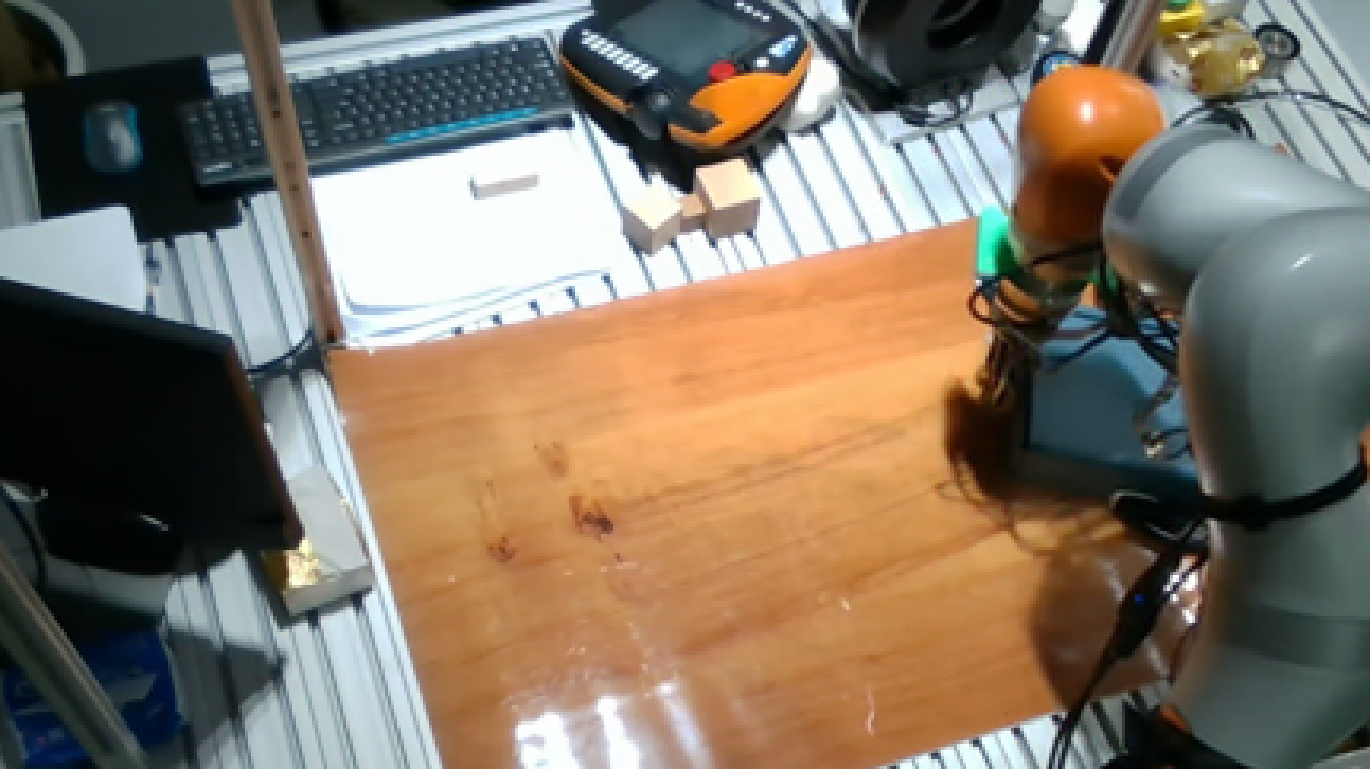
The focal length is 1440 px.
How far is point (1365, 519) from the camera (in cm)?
89.1
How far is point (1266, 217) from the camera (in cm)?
98.7
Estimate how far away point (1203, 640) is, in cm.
97.5
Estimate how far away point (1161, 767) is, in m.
0.974
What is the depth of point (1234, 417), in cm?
88.0
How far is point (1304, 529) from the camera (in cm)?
89.2
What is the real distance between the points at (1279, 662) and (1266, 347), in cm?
20.8
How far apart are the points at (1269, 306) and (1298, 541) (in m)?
0.151
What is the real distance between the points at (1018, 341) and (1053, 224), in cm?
20.5
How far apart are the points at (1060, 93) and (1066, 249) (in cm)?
15.0
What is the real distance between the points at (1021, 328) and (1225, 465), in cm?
54.6
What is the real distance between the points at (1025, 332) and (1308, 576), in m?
0.580
